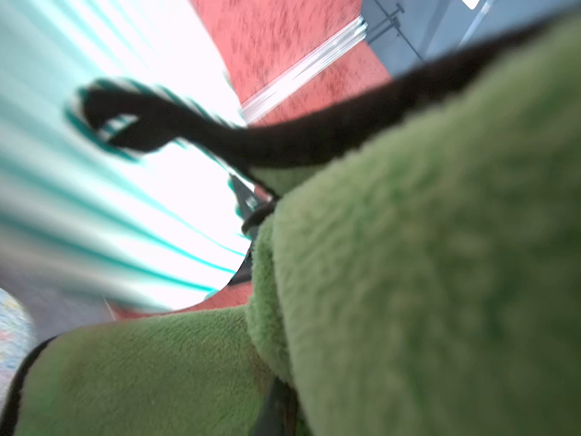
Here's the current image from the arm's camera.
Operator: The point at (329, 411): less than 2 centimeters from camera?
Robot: No
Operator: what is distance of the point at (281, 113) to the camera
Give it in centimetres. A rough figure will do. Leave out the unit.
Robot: 68
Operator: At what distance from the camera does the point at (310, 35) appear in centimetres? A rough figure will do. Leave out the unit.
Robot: 58
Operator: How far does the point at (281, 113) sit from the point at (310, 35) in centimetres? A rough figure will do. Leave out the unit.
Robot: 19
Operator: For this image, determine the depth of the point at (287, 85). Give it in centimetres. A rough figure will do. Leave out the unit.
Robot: 66
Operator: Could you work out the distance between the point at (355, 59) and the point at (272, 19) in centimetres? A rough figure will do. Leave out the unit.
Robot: 27
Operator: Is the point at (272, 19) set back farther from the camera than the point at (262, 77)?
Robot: No
